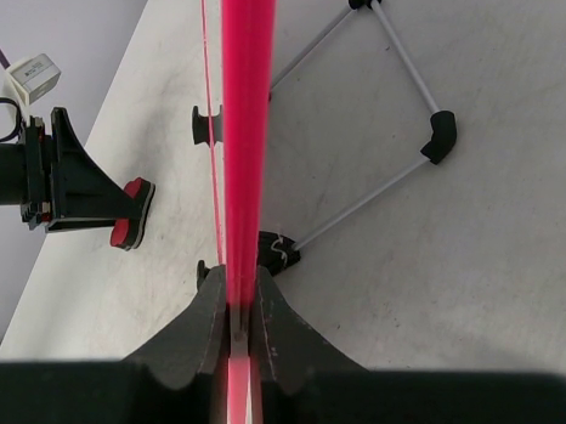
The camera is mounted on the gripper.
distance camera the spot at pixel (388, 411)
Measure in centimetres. Close to 3.2 centimetres.
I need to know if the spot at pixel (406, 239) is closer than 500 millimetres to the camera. Yes
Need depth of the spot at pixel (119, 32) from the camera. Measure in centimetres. 80.6 centimetres or so.
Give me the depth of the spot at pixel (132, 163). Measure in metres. The spot at pixel (132, 163) sits about 0.551 metres away.
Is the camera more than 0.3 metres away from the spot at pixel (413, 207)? No
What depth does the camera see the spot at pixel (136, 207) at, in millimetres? Its depth is about 445 millimetres.
